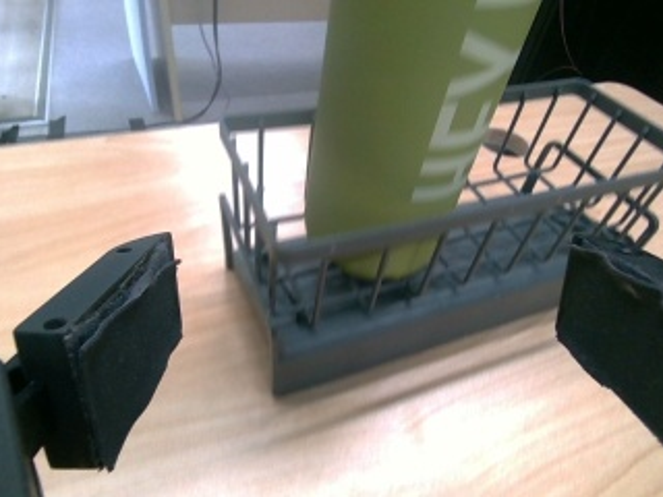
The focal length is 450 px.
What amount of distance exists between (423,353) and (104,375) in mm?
204

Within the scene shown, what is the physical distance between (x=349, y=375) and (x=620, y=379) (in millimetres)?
167

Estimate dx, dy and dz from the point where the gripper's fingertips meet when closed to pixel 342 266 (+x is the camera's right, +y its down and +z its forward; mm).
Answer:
(-2, 1, 97)

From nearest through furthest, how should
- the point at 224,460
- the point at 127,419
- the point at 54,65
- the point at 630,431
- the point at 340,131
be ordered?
the point at 127,419, the point at 340,131, the point at 224,460, the point at 630,431, the point at 54,65

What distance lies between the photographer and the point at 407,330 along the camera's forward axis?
22.5 cm

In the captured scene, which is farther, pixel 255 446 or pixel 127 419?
pixel 255 446

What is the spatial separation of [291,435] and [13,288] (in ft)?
0.579

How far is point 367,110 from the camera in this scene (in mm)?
157

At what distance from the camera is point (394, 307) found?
21.9 cm

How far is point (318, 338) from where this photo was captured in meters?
0.204

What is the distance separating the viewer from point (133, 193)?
31.4 cm

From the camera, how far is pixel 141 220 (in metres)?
0.296

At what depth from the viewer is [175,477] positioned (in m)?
0.191

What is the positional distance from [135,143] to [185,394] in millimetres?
224

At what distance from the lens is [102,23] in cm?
211.2

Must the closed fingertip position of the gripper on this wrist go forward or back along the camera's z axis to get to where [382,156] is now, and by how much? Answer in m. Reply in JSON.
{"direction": "forward", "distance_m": 0.051}

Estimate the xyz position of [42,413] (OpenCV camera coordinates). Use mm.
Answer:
(-41, 24, 63)

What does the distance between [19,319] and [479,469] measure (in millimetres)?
244

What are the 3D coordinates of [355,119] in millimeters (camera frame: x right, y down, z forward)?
(8, -46, 162)

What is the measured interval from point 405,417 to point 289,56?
6.666 feet

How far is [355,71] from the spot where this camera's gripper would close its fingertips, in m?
0.078

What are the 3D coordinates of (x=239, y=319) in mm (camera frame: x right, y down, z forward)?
(-52, 40, 250)

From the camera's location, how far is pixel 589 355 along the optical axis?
8.5 centimetres

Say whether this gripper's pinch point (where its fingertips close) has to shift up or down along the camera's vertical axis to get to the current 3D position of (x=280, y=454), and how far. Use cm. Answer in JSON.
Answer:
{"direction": "down", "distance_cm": 8.6}

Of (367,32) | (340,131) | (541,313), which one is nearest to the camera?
(367,32)

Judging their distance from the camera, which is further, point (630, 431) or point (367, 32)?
point (630, 431)

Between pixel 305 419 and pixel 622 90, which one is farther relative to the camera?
pixel 622 90
